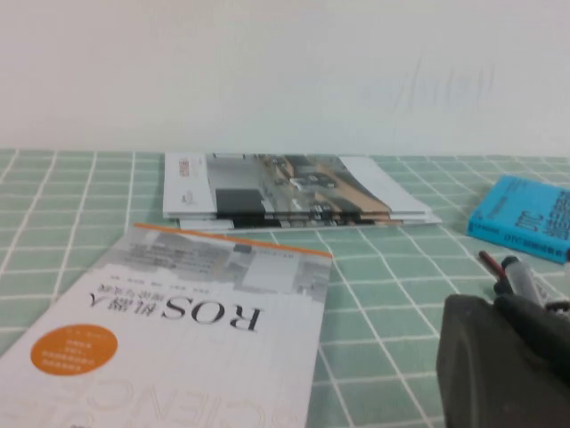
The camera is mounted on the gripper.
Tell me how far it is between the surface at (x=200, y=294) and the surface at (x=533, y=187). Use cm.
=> 47.2
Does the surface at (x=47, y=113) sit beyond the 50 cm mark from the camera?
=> Yes.
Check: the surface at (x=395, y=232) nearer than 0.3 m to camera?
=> No.
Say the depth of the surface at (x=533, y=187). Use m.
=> 0.681
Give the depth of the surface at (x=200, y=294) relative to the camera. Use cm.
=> 41.8
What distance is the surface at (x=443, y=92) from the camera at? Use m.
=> 0.808
